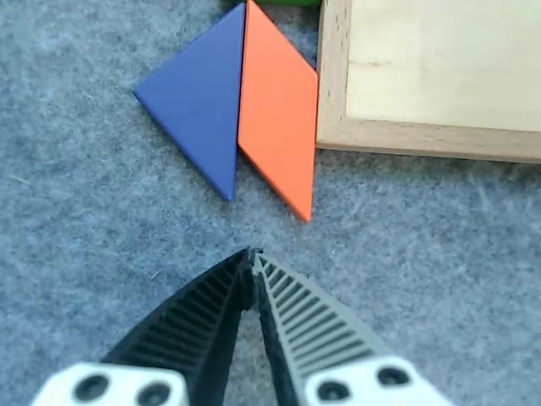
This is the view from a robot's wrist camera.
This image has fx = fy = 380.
[request] From where this photo was taken, how far away is the orange parallelogram at (278, 109)?
[reply] approximately 12.2 cm
[request] The spot at (229, 128) — depth?
[reply] approximately 12.0 cm
[request] Depth to the spot at (379, 293), please.
[reply] approximately 13.1 cm
[request] Assess if the spot at (286, 93) is at a larger distance from the camera than the spot at (359, 375).
[reply] yep
[request] I'd like to know the distance between the spot at (359, 375) and the orange parallelogram at (278, 109).
[reply] approximately 8.2 cm
[request] distance from camera to the spot at (51, 102)?
[reply] approximately 12.6 cm
